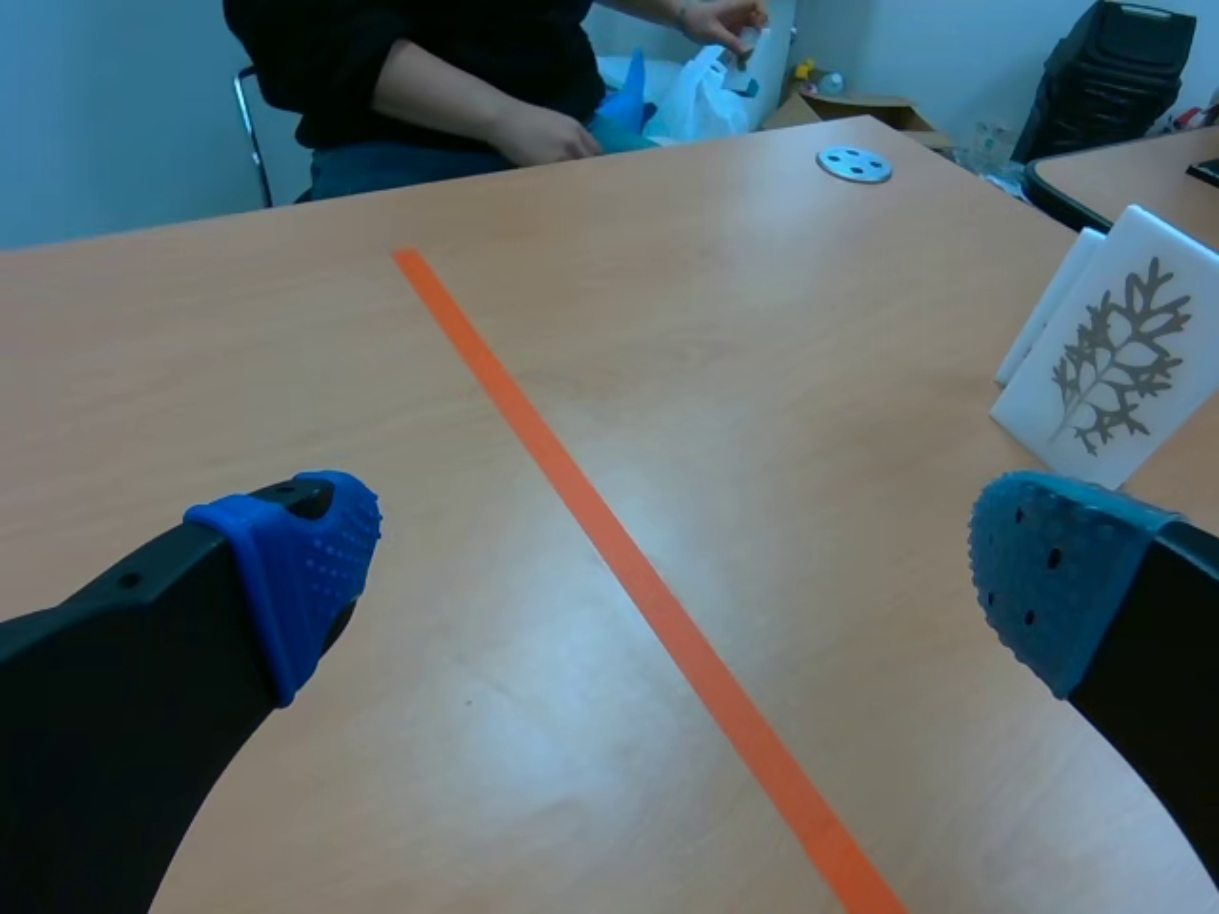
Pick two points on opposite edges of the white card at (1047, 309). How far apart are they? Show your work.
Physical span ≈ 11.4 cm
Edges: (1001, 384), (1095, 231)
Apparent span = √((1095 - 1001)² + (384 - 231)²) = 180 px
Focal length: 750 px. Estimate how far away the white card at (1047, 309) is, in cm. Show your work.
Distance from the camera = focal length × physical span / apparent span = 750 × 11.4 / 180 = 47.5 cm
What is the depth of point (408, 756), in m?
0.305
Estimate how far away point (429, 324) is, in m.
0.502
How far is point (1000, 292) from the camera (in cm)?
61.8
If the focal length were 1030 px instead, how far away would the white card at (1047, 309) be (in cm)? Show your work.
Distance from the camera = focal length × physical span / apparent span = 1030 × 11.4 / 180 = 65.2 cm
